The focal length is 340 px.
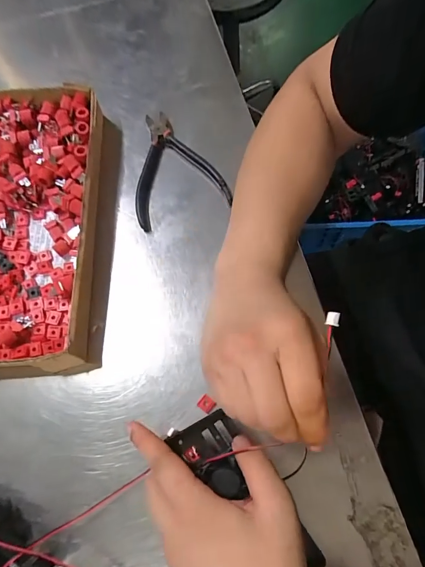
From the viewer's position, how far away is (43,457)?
0.30m

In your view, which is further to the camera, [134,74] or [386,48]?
[386,48]

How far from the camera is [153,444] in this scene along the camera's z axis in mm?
249

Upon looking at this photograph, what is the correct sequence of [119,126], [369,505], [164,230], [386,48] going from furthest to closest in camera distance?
[386,48]
[119,126]
[164,230]
[369,505]

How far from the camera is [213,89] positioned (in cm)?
46.6

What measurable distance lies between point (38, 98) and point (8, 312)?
25.7 cm

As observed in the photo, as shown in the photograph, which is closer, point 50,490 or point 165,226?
point 50,490

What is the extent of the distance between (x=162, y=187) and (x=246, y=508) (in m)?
0.33

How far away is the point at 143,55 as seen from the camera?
497 millimetres

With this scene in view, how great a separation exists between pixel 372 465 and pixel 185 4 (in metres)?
0.61

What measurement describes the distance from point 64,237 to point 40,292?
2.49 inches

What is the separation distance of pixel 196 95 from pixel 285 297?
33.3 cm

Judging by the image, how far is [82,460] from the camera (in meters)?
0.30

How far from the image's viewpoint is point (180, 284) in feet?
1.18

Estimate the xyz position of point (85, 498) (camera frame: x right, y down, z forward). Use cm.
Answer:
(-11.2, 19.5, 28.2)

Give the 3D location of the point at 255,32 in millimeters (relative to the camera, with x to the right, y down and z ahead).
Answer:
(189, -978, 1543)

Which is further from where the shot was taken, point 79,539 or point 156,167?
point 156,167

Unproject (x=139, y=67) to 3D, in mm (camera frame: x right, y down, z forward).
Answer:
(-89, -266, 492)

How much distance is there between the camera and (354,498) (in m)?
0.26

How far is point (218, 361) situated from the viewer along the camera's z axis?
0.721 ft

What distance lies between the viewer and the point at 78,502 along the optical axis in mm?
282

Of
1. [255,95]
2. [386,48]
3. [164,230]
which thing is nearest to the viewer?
[164,230]

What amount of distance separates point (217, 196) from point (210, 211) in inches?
0.90
